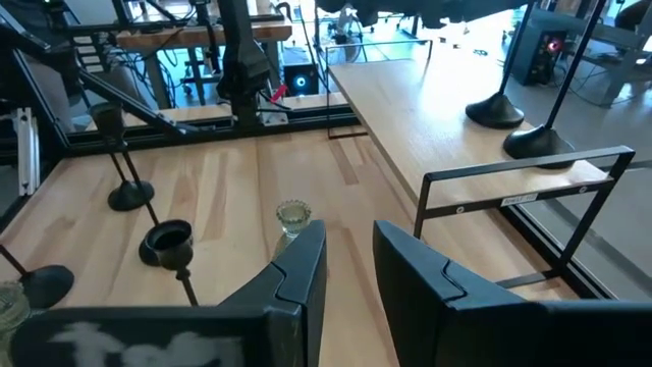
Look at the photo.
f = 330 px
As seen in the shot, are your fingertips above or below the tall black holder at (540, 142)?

Below

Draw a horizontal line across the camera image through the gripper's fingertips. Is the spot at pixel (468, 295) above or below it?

Below

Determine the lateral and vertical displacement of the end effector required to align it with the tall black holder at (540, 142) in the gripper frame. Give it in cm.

Right: 20.9 centimetres, then down: 2.5 centimetres

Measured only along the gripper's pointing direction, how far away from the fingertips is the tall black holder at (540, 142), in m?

0.231 metres

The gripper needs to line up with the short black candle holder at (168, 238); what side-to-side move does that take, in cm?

Left: 12.4 centimetres

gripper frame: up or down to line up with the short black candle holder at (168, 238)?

Down

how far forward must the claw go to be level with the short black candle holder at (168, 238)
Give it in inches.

4.5 inches

